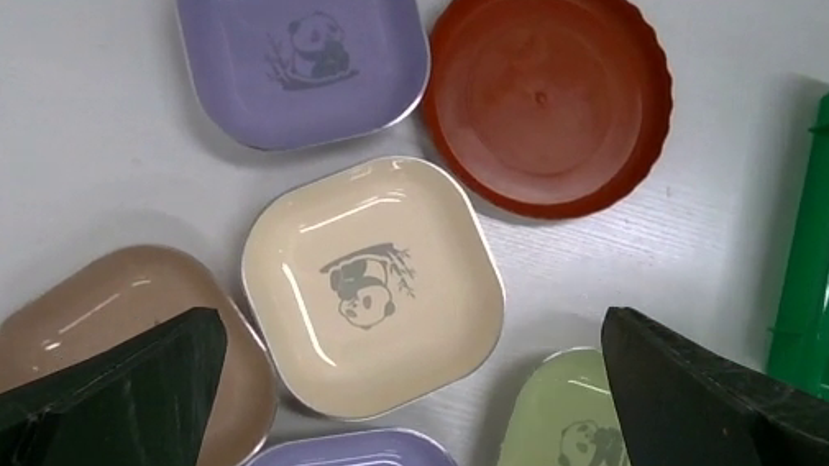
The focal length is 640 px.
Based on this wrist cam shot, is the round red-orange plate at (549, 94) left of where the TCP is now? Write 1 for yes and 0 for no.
0

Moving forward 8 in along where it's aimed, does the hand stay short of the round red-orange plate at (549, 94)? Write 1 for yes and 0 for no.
1

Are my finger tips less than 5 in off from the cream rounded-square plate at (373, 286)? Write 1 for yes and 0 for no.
0

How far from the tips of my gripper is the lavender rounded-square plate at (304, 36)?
Around 12.5 in to the lavender rounded-square plate at (304, 36).

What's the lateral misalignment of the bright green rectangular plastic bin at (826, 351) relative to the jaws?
Just about 9.7 in to the right.

